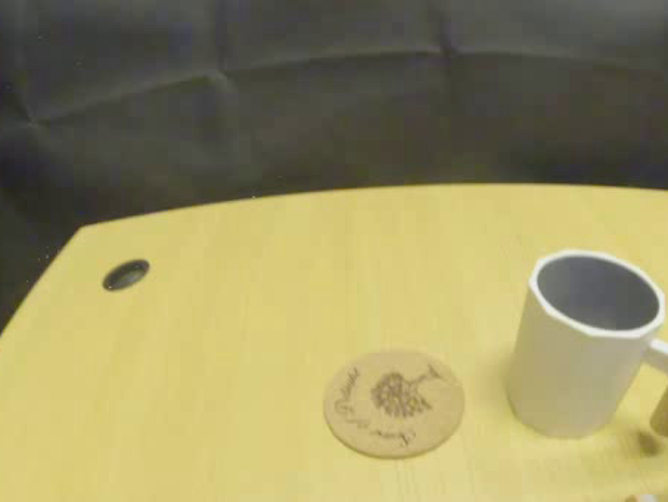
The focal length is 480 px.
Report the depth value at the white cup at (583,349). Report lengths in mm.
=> approximately 193 mm
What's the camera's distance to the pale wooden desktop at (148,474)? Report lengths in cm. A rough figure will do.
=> approximately 25 cm
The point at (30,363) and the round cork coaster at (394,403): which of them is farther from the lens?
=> the point at (30,363)
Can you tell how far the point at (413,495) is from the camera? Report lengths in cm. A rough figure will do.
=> approximately 22 cm
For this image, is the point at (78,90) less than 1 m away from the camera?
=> yes
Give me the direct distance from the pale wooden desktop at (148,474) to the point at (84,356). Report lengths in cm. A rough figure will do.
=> approximately 16 cm
